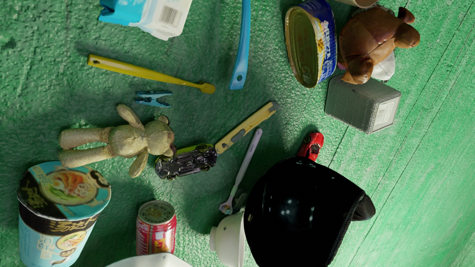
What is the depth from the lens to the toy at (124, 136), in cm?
47.7
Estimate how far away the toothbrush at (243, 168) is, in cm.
66.5
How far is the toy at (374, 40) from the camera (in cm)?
58.7
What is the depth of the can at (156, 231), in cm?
58.2
